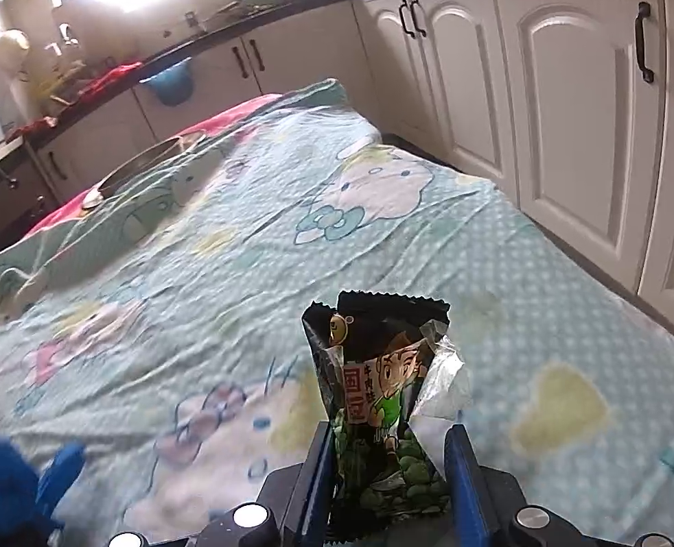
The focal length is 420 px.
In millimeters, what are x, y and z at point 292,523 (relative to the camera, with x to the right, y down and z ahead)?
(-10, 48, 71)

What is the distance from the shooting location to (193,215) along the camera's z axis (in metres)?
0.323

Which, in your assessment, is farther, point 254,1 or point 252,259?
point 254,1

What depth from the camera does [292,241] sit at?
9.67 inches

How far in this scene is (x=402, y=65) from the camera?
1.240 metres

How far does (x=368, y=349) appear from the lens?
0.123 meters

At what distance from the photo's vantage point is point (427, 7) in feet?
3.068

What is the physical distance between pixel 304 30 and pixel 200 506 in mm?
1553

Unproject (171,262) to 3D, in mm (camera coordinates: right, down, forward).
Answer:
(-115, -10, 279)

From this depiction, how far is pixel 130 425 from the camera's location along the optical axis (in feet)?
0.565

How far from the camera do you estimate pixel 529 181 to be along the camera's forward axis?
0.898 metres

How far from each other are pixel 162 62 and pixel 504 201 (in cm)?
143.3

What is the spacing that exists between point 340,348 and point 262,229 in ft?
0.533

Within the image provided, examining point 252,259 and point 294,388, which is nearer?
point 294,388

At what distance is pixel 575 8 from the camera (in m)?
0.508

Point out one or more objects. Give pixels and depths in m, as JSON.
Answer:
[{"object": "green snack packet", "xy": [381, 404], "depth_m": 0.109}]

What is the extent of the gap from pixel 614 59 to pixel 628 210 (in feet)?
0.901
